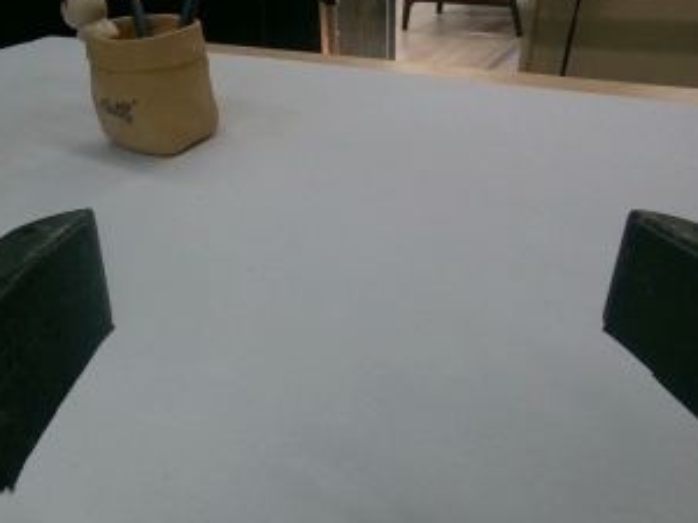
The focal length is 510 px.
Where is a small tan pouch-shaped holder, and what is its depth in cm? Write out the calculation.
Position in the image: (150, 73)
Edge pixels: (144, 38), (163, 155)
Apparent size = √((163 - 144)² + (155 - 38)²) = 119 px
Physical size ≈ 7.3 cm
Distance from the camera = focal length × physical size / apparent size = 510 × 7.3 / 119 = 31.3 cm
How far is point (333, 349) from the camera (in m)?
0.188
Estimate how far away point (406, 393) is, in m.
0.170
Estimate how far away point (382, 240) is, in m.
0.244
